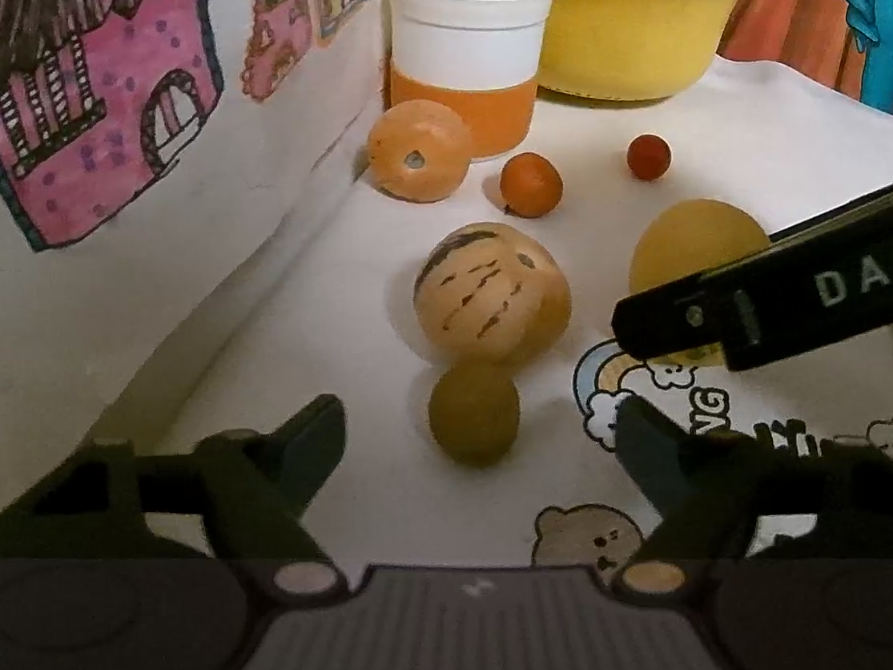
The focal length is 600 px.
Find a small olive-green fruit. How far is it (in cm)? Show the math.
Position in the image: (475, 411)
Edges: (427, 414), (520, 414)
Apparent size = 520 - 427 = 93 px
Real size ≈ 2.6 cm
Distance from the camera = focal length · real size / apparent size = 600 · 2.6 / 93 = 16.8 cm
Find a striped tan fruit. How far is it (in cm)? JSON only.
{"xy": [491, 295], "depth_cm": 16.9}
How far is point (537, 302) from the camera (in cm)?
17.3
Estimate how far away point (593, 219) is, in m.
0.28
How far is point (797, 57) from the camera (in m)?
0.69
